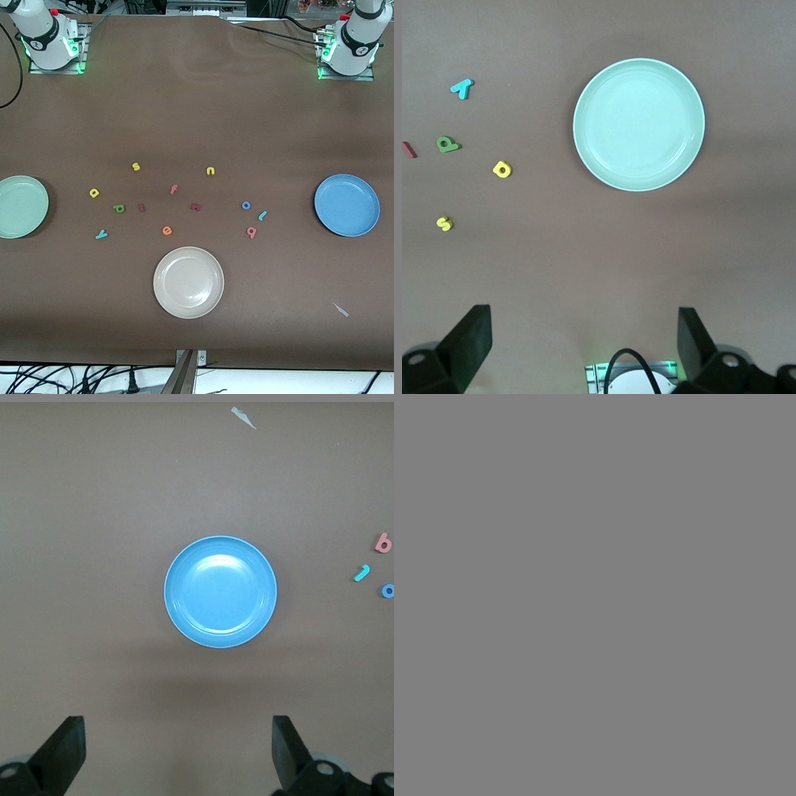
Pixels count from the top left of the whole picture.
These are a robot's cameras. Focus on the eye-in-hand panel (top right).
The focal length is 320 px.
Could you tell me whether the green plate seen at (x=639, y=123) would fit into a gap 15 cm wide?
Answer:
no
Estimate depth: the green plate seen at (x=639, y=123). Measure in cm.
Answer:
approx. 49.5 cm
